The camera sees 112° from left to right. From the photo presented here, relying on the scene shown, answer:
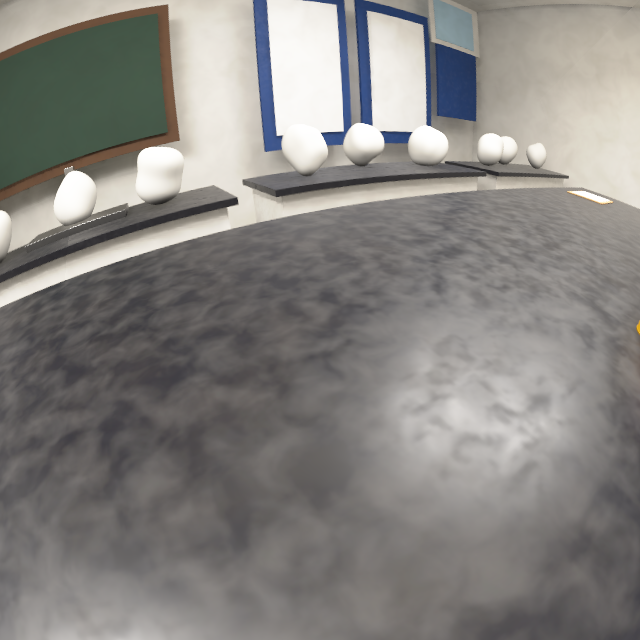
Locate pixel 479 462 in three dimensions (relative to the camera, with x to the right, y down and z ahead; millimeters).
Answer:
(126, 112, 219)

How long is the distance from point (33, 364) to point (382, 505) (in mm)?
491

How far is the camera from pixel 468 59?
10.596ft

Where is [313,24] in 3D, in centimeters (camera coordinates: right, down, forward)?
(-6.5, -293.6, 229.9)

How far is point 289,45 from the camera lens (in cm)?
234.2

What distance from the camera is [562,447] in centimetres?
21.3

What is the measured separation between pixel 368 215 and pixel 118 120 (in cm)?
265.6

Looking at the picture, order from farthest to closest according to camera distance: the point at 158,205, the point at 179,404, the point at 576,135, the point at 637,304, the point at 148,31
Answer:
the point at 576,135 → the point at 148,31 → the point at 158,205 → the point at 637,304 → the point at 179,404

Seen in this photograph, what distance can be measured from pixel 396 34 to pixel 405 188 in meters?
2.532

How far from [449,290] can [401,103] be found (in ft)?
12.425

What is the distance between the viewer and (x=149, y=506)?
0.650ft

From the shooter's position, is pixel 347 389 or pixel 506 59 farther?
pixel 506 59

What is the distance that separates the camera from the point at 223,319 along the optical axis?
41.7 centimetres

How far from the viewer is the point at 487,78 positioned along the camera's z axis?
3.597 metres

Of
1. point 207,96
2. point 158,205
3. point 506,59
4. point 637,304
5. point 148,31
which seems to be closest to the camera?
point 637,304

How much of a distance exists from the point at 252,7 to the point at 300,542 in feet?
13.144

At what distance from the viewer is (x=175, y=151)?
1.455 metres

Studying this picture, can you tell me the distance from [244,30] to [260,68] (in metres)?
0.645

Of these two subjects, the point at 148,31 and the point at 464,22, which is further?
the point at 464,22

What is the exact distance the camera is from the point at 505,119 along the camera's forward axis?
12.143ft

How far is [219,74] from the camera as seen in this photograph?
250.5cm

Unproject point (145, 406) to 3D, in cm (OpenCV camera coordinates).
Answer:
(-17.6, 8.7, 28.8)

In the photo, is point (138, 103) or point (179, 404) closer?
point (179, 404)
